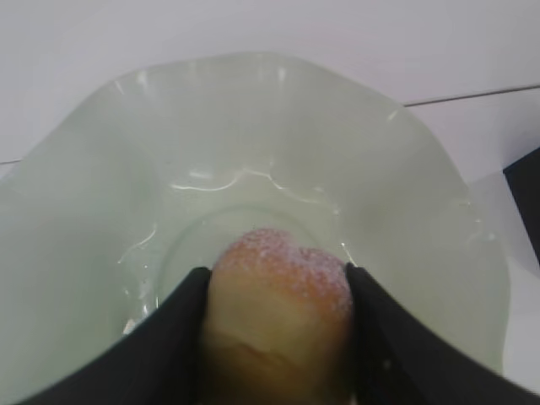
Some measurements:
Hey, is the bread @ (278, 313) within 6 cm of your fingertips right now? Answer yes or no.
Yes
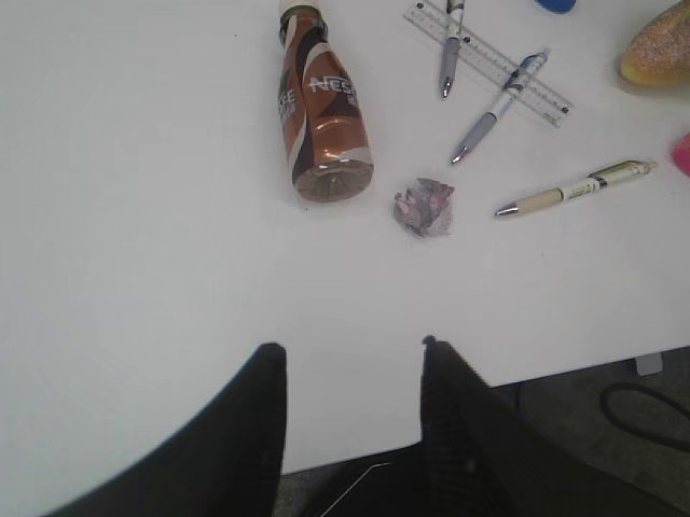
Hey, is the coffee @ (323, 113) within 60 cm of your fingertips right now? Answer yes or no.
Yes
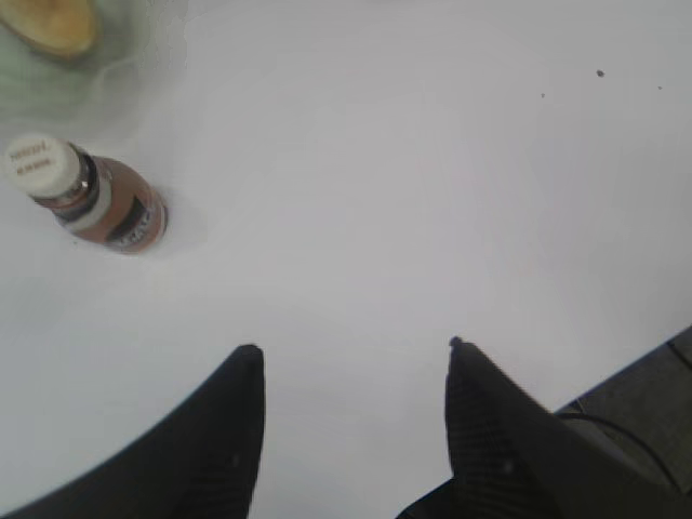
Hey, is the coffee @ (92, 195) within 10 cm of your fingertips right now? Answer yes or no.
No
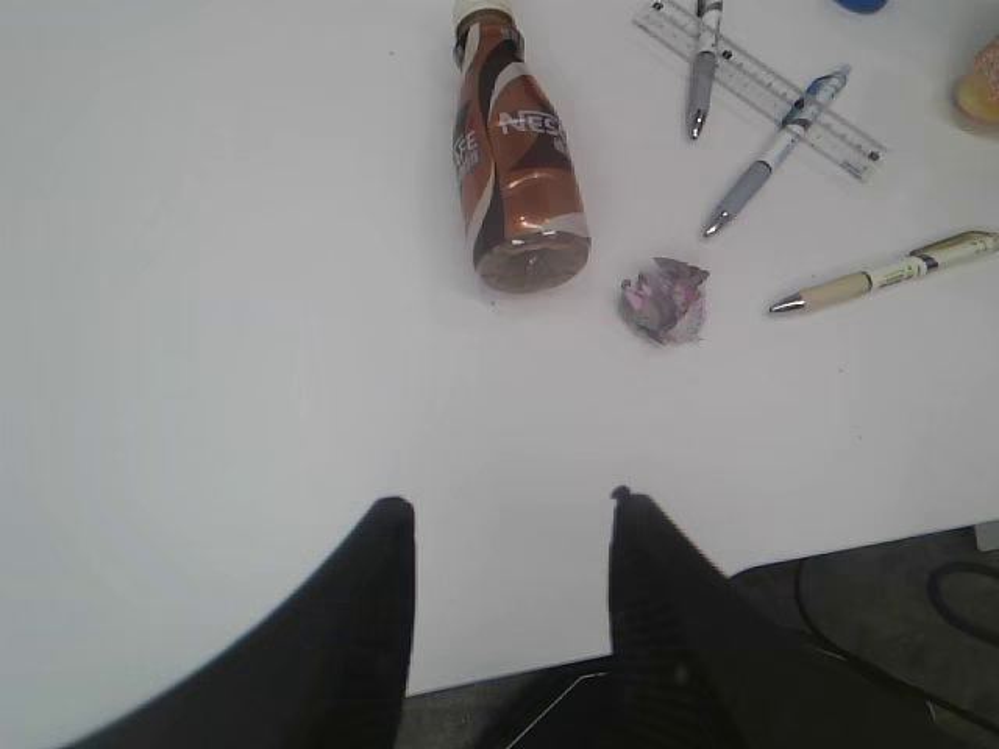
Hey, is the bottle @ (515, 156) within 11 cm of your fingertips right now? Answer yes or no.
No
